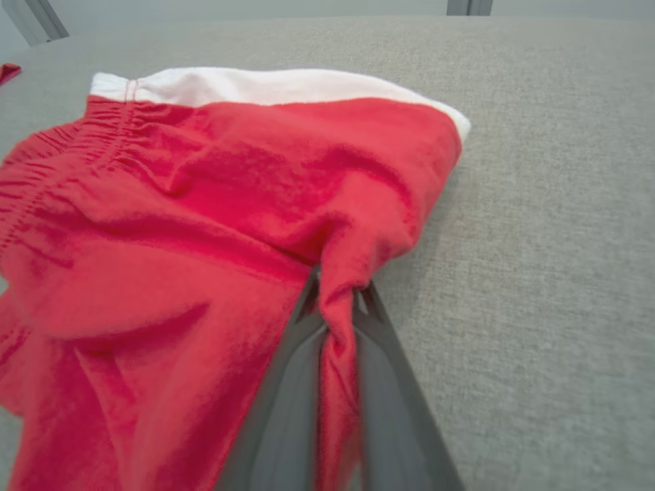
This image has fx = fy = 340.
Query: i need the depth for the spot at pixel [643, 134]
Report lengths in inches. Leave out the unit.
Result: 6.2
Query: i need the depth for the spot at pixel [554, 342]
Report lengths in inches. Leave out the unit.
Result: 4.2
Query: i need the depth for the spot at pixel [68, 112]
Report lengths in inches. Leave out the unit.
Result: 9.9
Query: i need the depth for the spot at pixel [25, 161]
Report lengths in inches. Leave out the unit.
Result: 5.4
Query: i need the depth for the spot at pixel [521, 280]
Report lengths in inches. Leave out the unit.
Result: 4.7
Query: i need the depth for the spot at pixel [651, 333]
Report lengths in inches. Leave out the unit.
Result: 4.1
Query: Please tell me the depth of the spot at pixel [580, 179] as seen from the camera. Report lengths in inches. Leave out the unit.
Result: 5.7
